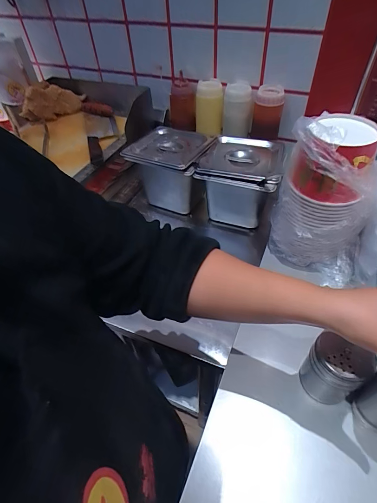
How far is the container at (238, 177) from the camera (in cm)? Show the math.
Edge pixels: (238, 138), (238, 228)
Real size ≈ 20.9 cm
Size in pixels = 228 − 138 = 90 px
Focal length ≈ 310 px
Depth = focal length × real size / size in pixels = 310 × 20.9 / 90 = 72.0 cm
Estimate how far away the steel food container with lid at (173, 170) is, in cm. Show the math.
Edge pixels: (120, 154), (214, 138)
Real size ≈ 23.6 cm
Size in pixels = √((214 − 120)² + (154 − 138)²) = 95 px
Depth = focal length × real size / size in pixels = 310 × 23.6 / 95 = 77.0 cm
